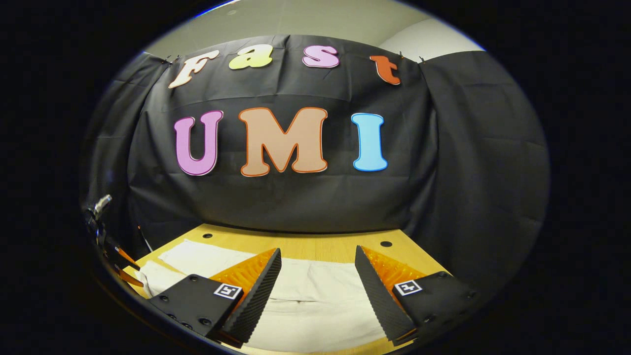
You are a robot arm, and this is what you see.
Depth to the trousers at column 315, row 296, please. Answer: approx. 31.6 centimetres
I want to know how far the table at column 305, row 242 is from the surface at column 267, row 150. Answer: approx. 47.6 centimetres
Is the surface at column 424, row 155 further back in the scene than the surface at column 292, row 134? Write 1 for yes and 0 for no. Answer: 1
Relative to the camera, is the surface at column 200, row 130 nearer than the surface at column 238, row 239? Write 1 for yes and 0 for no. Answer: 1
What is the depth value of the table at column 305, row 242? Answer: approx. 65.8 centimetres
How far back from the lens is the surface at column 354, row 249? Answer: approx. 58.1 centimetres
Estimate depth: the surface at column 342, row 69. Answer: approx. 64.3 centimetres
